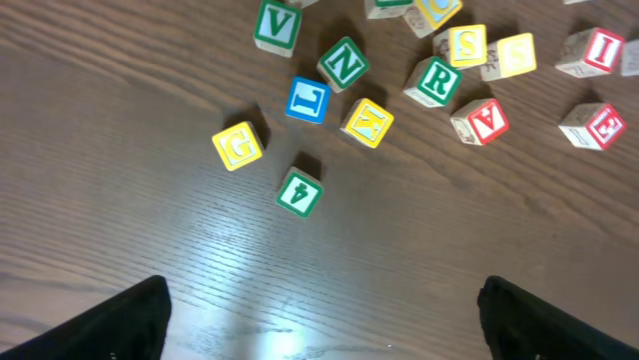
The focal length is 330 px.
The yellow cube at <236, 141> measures 0.032 m across.
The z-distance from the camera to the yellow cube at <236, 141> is 0.251 m.
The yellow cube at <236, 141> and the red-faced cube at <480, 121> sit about 0.200 m from each other.
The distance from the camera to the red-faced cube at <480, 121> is 0.268 m.
